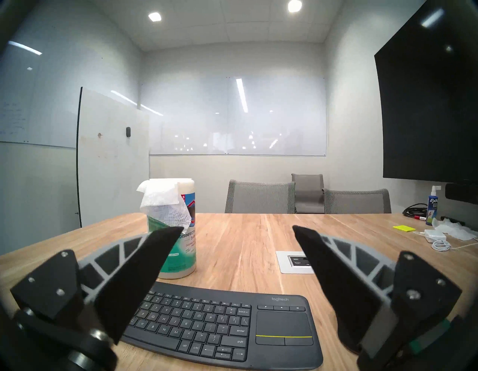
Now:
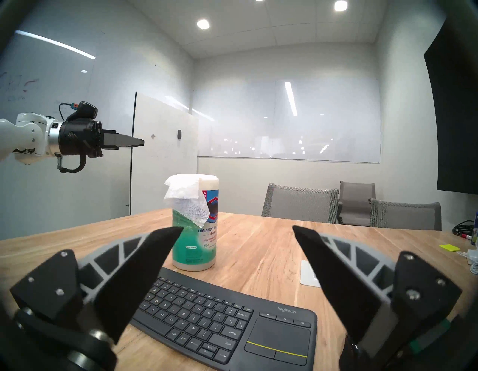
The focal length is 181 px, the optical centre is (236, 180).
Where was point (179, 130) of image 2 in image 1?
[128, 127]
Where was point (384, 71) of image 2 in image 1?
[331, 70]
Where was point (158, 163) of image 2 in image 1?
[106, 164]
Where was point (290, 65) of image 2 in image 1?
[242, 63]
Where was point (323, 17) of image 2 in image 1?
[277, 16]
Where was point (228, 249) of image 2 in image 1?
[205, 250]
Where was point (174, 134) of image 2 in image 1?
[122, 132]
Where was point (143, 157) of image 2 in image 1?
[90, 159]
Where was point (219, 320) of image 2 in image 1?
[224, 322]
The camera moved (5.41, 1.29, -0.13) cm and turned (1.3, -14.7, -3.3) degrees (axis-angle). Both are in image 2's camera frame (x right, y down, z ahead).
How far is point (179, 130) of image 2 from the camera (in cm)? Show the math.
Match in image 1: (128, 127)
Lens distortion: too large to triangulate
Estimated depth ~ 253.5 cm
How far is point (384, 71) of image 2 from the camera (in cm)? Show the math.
Match in image 1: (331, 70)
Lens distortion: too large to triangulate
Estimated depth ~ 190.6 cm
